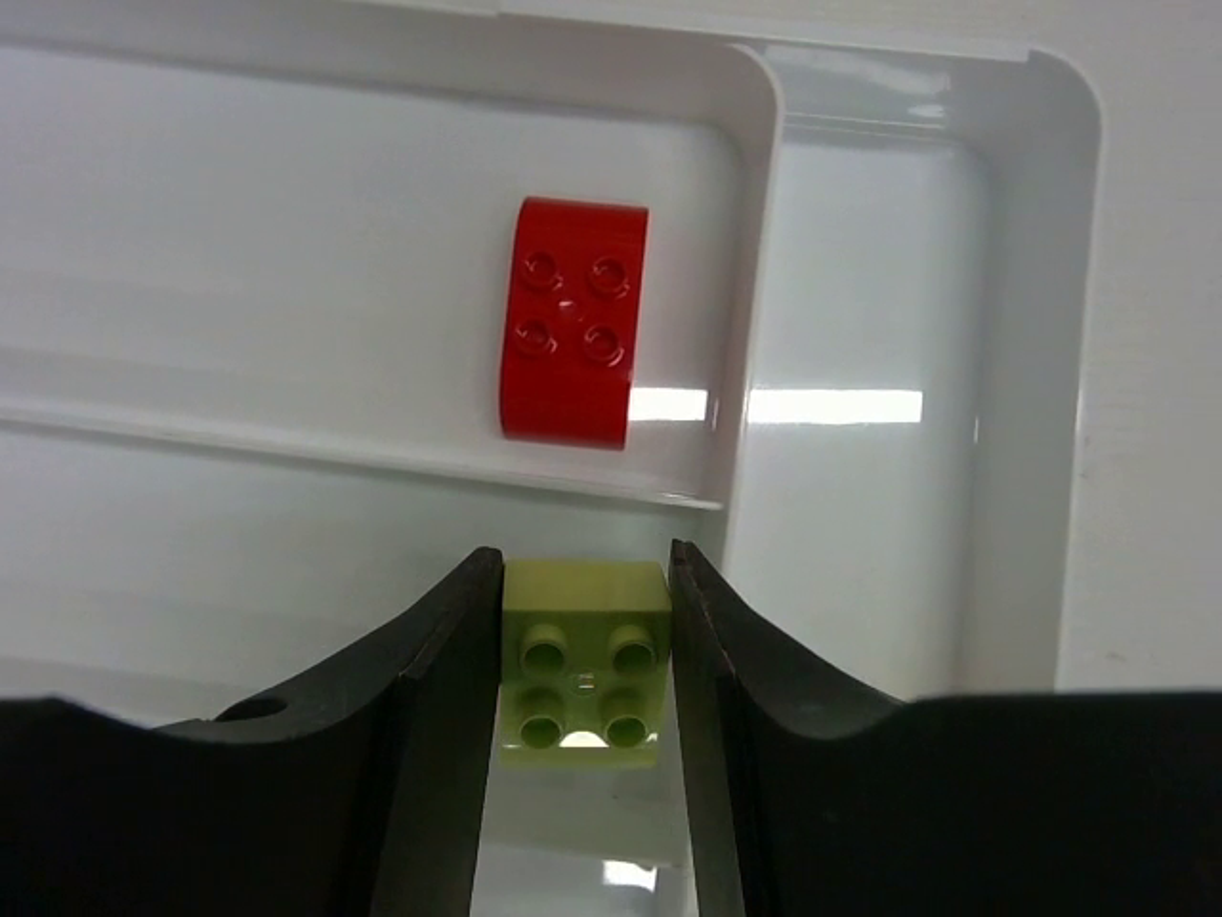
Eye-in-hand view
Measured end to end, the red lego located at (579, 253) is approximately 0.06m.
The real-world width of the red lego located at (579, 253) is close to 0.03m.
